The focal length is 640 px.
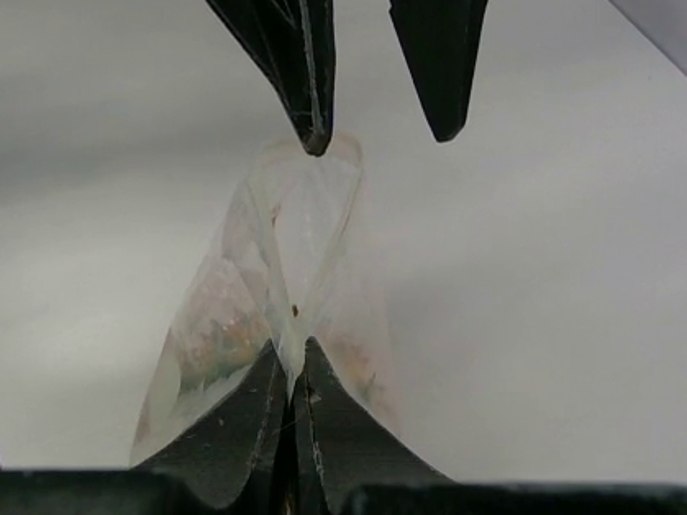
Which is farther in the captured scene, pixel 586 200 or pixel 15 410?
pixel 586 200

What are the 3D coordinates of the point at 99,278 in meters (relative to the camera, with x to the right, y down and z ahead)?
(-0.173, 0.015, 0.445)

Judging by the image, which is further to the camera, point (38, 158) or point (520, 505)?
point (38, 158)

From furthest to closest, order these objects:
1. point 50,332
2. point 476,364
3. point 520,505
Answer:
point 476,364 → point 50,332 → point 520,505

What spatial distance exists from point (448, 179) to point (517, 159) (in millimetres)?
73

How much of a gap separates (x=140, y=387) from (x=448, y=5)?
11.94 inches

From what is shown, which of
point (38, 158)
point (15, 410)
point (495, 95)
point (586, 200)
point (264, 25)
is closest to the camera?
point (264, 25)

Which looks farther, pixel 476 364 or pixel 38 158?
pixel 38 158

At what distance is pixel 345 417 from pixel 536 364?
1.301 ft

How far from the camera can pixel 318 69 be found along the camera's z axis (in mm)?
193

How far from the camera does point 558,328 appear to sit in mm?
485

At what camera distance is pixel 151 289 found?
0.45 m

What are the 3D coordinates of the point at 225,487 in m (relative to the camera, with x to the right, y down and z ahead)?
(-0.013, 0.025, 0.068)

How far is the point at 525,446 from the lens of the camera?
1.411ft

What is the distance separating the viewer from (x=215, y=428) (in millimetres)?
92

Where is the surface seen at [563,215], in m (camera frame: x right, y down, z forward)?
(0.184, -0.035, 0.549)

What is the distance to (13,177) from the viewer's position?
480mm

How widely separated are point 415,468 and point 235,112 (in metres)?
0.51

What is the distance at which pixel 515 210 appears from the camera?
0.54 metres

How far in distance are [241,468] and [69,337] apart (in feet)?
1.25

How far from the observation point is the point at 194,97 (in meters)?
0.56

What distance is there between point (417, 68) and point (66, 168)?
0.35 meters

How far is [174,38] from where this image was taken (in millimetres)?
593
